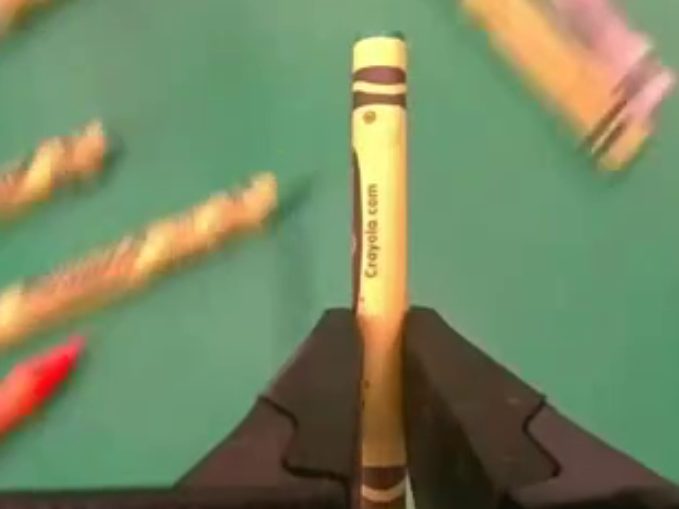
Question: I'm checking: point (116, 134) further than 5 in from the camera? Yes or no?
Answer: yes

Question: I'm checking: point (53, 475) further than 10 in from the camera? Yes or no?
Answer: no

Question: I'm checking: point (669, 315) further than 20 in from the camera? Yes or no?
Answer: no

